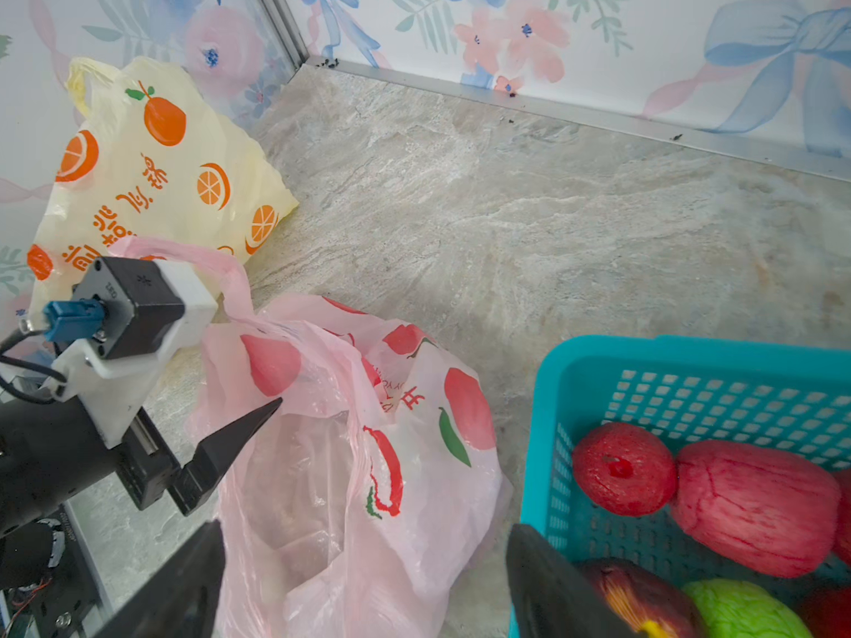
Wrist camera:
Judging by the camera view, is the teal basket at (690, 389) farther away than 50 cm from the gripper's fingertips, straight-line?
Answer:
No.
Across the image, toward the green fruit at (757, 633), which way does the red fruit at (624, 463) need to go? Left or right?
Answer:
Right.
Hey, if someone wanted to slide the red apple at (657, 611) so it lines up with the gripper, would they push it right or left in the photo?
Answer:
Left.
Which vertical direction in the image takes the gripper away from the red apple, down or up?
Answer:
Up.
